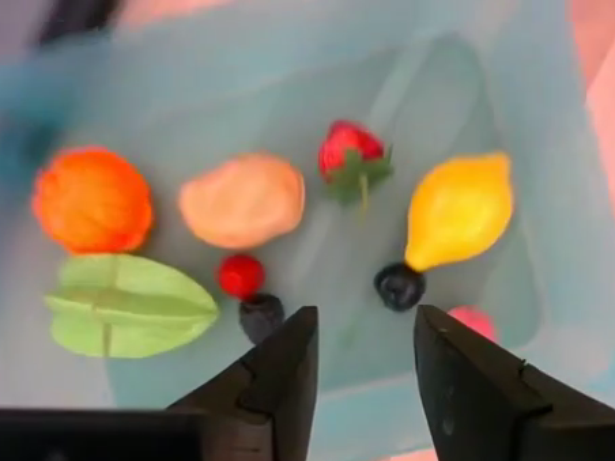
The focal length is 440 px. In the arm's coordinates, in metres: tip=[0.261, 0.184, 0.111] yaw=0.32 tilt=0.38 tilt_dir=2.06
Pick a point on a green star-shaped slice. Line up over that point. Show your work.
Green star-shaped slice: at (129, 305)
Where the gripper would land: (365, 292)
Gap right in the picture: about -0.105 m
Gap up in the picture: about -0.003 m
Picture right, in the arm's axes = (cos(yaw), sin(yaw)) = (cos(0.32), sin(0.32)) = (0.949, 0.315)
Picture up, in the arm's axes = (-sin(yaw), cos(yaw)) = (-0.315, 0.949)
Move = gap right * picture right + gap up * picture up = -0.105 * (0.949, 0.315) + (-0.003) * (-0.315, 0.949) = (-0.099, -0.036) m
Target = tip + move = (0.261, 0.184) + (-0.099, -0.036) = (0.162, 0.148) m
Distance to move = sqrt((-0.099)^2 + (-0.036)^2) = 0.105 m
Lined up to begin with (within 0.02 m)? 0.105 >= 0.02, so no
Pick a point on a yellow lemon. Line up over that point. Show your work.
Yellow lemon: at (459, 211)
Where the gripper would land: (365, 292)
Gap right in the picture: about 0.039 m
Gap up in the picture: about 0.037 m
Picture right, in the arm's axes = (cos(yaw), sin(yaw)) = (cos(0.32), sin(0.32)) = (0.949, 0.315)
Picture up, in the arm's axes = (-sin(yaw), cos(yaw)) = (-0.315, 0.949)
Move = gap right * picture right + gap up * picture up = 0.039 * (0.949, 0.315) + 0.037 * (-0.315, 0.949) = (0.025, 0.047) m
Target = tip + move = (0.261, 0.184) + (0.025, 0.047) = (0.286, 0.231) m
Distance to move = sqrt(0.025^2 + 0.047^2) = 0.053 m
Lined up to begin with (within 0.02 m)? 0.053 >= 0.02, so no
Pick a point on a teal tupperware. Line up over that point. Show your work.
Teal tupperware: at (570, 216)
Where the gripper would land: (365, 292)
Gap right in the picture: about 0.104 m
Gap up in the picture: about 0.038 m
Picture right, in the arm's axes = (cos(yaw), sin(yaw)) = (cos(0.32), sin(0.32)) = (0.949, 0.315)
Picture up, in the arm's axes = (-sin(yaw), cos(yaw)) = (-0.315, 0.949)
Move = gap right * picture right + gap up * picture up = 0.104 * (0.949, 0.315) + 0.038 * (-0.315, 0.949) = (0.087, 0.069) m
Target = tip + move = (0.261, 0.184) + (0.087, 0.069) = (0.348, 0.253) m
Distance to move = sqrt(0.087^2 + 0.069^2) = 0.111 m
Lined up to begin with (within 0.02 m)? 0.111 >= 0.02, so no
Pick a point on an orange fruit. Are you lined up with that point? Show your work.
Orange fruit: at (91, 200)
Where the gripper would land: (365, 292)
Gap right in the picture: about -0.123 m
Gap up in the picture: about 0.044 m
Picture right, in the arm's axes = (cos(yaw), sin(yaw)) = (cos(0.32), sin(0.32)) = (0.949, 0.315)
Picture up, in the arm's axes = (-sin(yaw), cos(yaw)) = (-0.315, 0.949)
Move = gap right * picture right + gap up * picture up = -0.123 * (0.949, 0.315) + 0.044 * (-0.315, 0.949) = (-0.131, 0.003) m
Target = tip + move = (0.261, 0.184) + (-0.131, 0.003) = (0.130, 0.187) m
Distance to move = sqrt((-0.131)^2 + 0.003^2) = 0.131 m
Lined up (within 0.02 m)? 0.131 >= 0.02, so no
